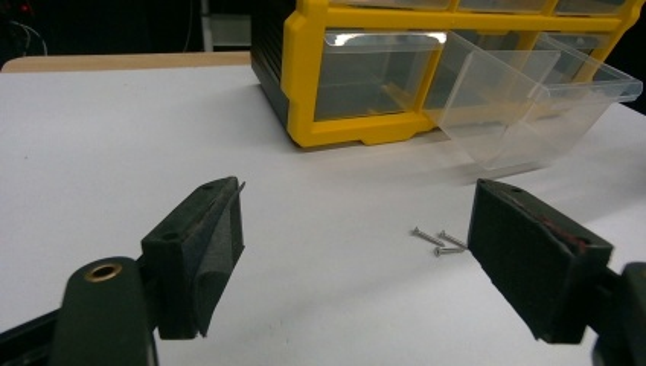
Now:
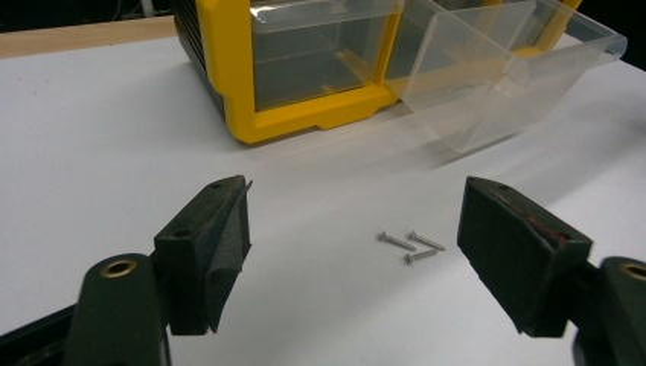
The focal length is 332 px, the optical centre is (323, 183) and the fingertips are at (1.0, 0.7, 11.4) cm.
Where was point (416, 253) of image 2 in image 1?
[445, 248]
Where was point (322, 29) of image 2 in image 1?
[371, 67]
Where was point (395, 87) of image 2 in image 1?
[432, 115]
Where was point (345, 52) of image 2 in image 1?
[389, 85]
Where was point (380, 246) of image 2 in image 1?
[412, 239]
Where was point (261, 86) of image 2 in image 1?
[321, 100]
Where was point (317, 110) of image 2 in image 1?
[363, 126]
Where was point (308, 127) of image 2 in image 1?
[354, 140]
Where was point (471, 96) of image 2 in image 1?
[500, 131]
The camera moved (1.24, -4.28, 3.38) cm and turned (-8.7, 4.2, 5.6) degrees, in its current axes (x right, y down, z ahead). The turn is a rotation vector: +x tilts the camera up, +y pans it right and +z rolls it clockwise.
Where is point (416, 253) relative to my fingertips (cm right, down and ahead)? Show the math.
In image 1: (445, 248)
Lens distortion: small
Corrected for the turn = (445, 248) rotated by (8.7, -4.2, -5.6) degrees = (420, 185)
Parallax in y = 185 - 253 = -68 px
Pixels from centre = 185 - 183 = 2 px
Depth = (focal length * move down - pixels from centre * move ahead) / parallax = (332 * (-4.28) - 2 * 3.38) / (-68) = (-1420.96 - 6.76) / (-68) = -1427.72 / (-68) = 21.0 cm
Right of the camera = (x - centre x) * depth / focal length = (416 - 323) * 21.0 / 332 = 5.9 cm
Down from the camera = (y - centre y) * depth / focal length = (253 - 183) * 21.0 / 332 = 4.4 cm
Offset = (right, down, depth) - fingertips = (5.9, 4.4, 21.0) - (1.0, 0.7, 11.4) = (4.9, 3.7, 9.6) cm
If I closed now, would that point be between the fingertips? no
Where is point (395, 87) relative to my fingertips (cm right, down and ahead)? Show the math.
In image 1: (432, 115)
Lens distortion: small
Corrected for the turn = (432, 115) rotated by (8.7, -4.2, -5.6) degrees = (400, 53)
Parallax in y = 53 - 87 = -34 px
Pixels from centre = 53 - 183 = -130 px
Depth = (focal length * move down - pixels from centre * move ahead) / parallax = (332 * (-4.28) - (-130) * 3.38) / (-34) = (-1420.96 - (-439.4)) / (-34) = -981.56 / (-34) = 28.9 cm
Right of the camera = (x - centre x) * depth / focal length = (395 - 323) * 28.9 / 332 = 6.3 cm
Down from the camera = (y - centre y) * depth / focal length = (87 - 183) * 28.9 / 332 = -8.4 cm
Offset = (right, down, depth) - fingertips = (6.3, -8.4, 28.9) - (1.0, 0.7, 11.4) = (5.3, -9.1, 17.5) cm
If I closed now, would that point be between the fingertips? no
